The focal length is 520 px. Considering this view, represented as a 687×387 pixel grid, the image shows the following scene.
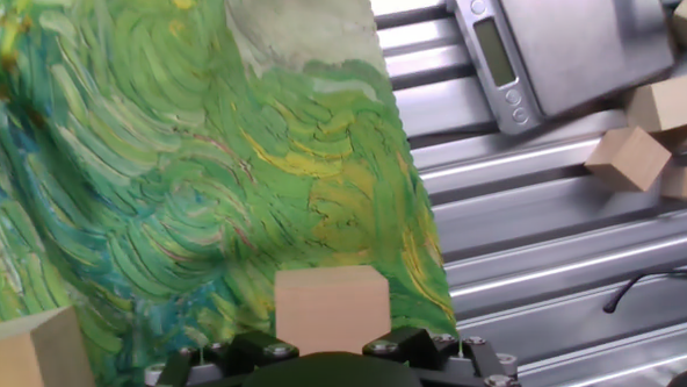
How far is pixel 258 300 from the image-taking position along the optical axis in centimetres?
32.5

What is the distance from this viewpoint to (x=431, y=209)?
336 mm

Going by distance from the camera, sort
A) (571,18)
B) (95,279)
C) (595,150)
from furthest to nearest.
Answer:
(595,150)
(571,18)
(95,279)

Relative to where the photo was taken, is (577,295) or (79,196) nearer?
(79,196)

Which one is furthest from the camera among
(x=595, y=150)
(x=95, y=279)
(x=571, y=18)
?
(x=595, y=150)

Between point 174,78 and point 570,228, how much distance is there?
27.1cm

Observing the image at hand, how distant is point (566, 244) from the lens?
35.1 centimetres

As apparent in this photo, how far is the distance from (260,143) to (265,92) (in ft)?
0.104

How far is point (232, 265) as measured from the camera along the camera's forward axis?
31.4cm

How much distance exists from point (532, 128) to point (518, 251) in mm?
81

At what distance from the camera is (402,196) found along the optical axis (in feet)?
1.083

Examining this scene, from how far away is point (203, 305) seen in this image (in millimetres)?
314

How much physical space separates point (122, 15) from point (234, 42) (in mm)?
67

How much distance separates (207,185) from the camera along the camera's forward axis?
31.9cm

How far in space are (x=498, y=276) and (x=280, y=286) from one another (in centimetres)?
15.2

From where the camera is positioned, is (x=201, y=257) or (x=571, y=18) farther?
(x=571, y=18)

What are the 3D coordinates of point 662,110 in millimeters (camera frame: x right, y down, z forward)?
(196, -51, 325)

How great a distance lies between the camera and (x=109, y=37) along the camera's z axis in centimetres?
31.1

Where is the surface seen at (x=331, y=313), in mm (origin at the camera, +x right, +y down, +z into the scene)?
(-6, 63, 276)

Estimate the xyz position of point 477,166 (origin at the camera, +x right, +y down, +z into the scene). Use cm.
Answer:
(8.7, -1.7, 34.2)

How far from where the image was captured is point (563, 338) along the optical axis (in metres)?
0.352

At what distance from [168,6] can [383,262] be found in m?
0.204
